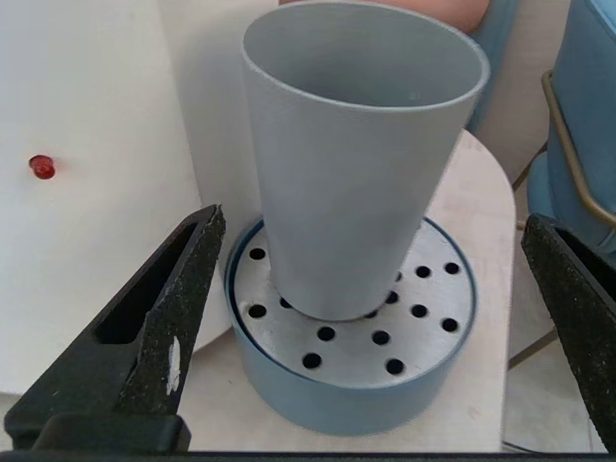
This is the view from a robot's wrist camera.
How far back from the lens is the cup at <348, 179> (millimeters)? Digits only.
121
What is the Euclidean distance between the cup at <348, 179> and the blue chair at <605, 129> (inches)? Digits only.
25.2
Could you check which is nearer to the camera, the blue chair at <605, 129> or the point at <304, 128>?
point at <304, 128>
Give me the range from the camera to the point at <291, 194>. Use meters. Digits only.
0.133
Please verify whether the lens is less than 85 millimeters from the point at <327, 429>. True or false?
false
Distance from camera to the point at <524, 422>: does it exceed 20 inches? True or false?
true
